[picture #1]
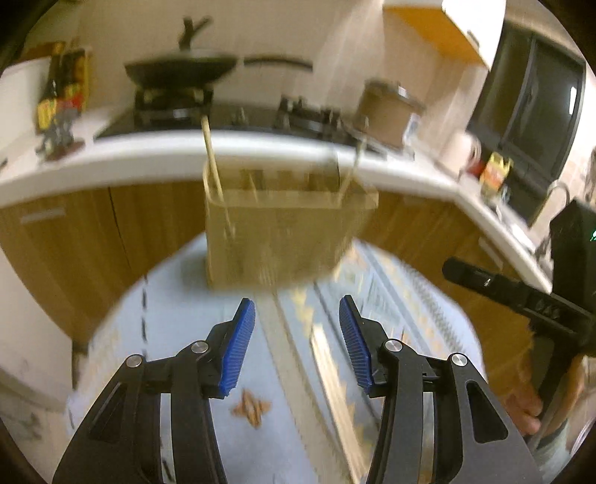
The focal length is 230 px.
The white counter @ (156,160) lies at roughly 29 cm from the camera.
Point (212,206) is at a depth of 18 cm.
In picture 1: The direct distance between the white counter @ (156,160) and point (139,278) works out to 31 cm.
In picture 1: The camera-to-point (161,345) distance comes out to 21 cm.
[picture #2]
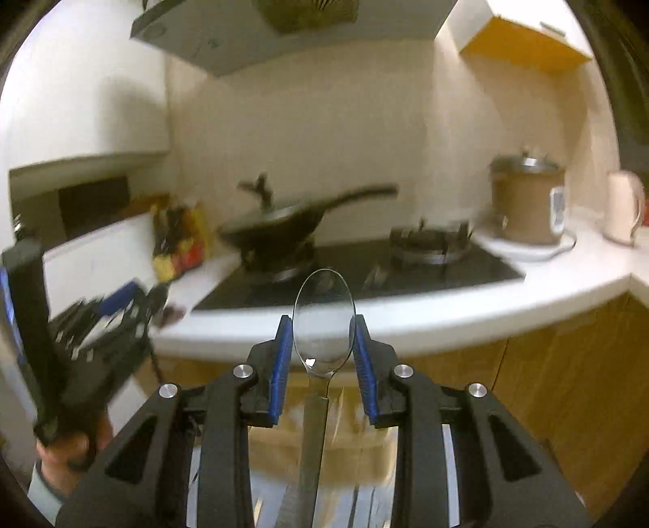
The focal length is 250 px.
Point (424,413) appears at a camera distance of 6 cm.
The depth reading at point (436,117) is 72 cm.
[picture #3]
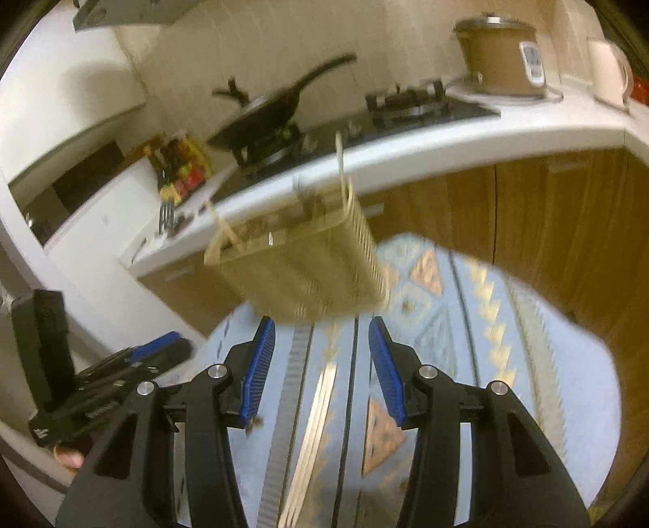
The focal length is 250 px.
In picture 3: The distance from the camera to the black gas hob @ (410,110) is 49 cm.
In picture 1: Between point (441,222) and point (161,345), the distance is 99 cm.
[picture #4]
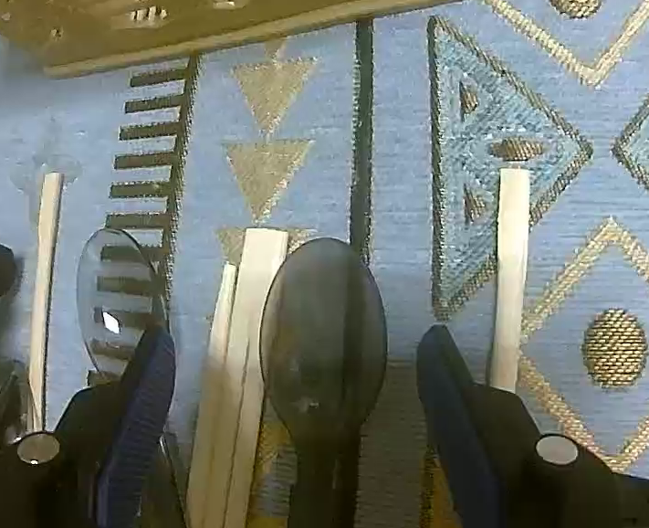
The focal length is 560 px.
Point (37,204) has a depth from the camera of 20 cm.
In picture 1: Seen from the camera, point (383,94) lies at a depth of 66 cm.
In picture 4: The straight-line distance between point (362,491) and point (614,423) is 7 cm.
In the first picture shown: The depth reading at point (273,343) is 25 cm.
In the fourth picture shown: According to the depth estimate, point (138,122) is 19 cm from the camera.
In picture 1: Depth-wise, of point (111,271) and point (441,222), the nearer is point (111,271).
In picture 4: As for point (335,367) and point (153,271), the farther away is point (153,271).
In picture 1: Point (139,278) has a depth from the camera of 45 cm.
